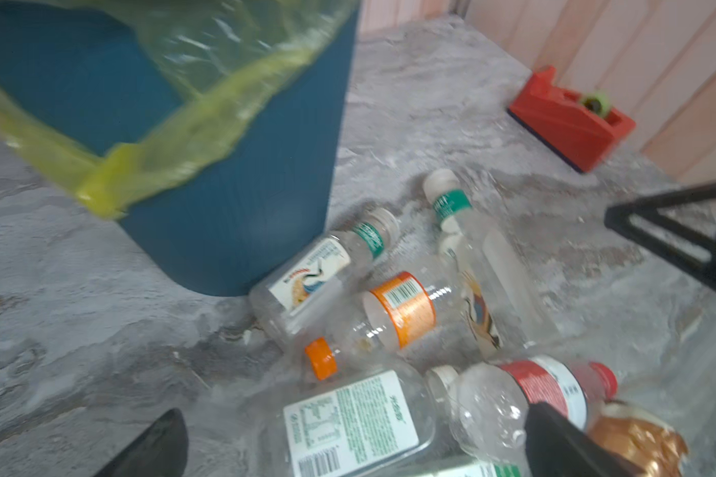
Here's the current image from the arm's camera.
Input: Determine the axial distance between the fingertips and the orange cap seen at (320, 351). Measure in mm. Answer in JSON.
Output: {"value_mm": 148}
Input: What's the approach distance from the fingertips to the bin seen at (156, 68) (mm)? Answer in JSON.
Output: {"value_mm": 90}
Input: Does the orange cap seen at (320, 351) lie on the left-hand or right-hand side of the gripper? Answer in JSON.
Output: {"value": "left"}
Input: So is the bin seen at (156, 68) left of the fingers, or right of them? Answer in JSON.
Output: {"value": "left"}
